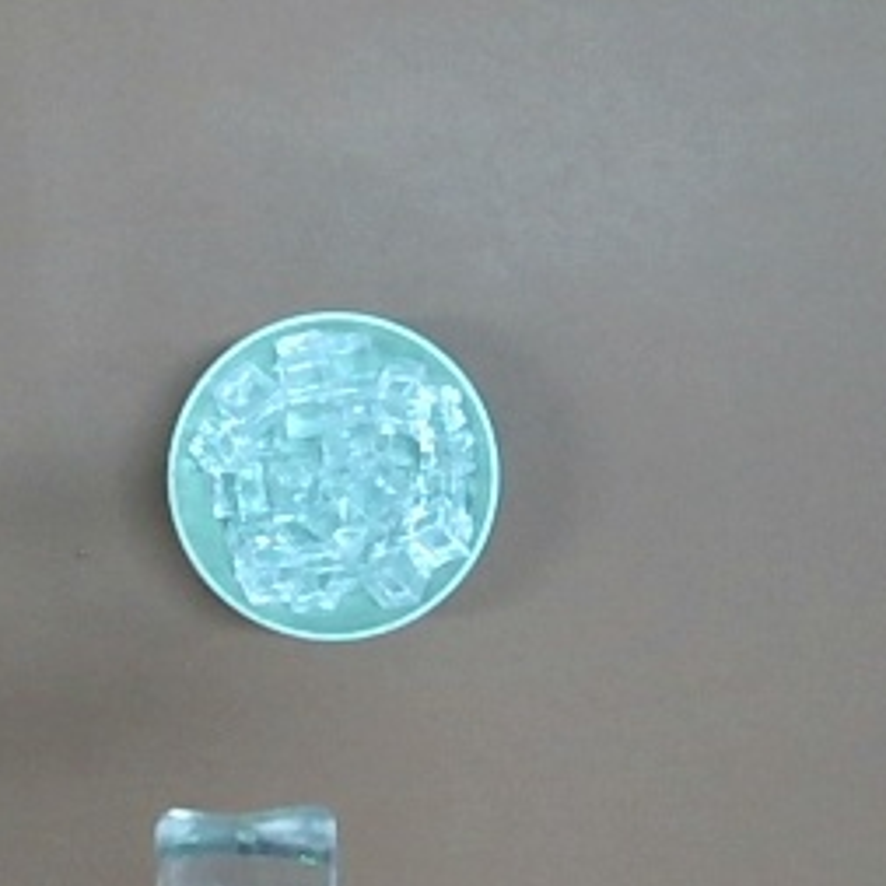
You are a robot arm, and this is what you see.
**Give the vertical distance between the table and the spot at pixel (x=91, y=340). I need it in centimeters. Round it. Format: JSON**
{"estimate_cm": 0}

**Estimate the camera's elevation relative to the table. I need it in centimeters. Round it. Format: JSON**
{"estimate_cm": 60}

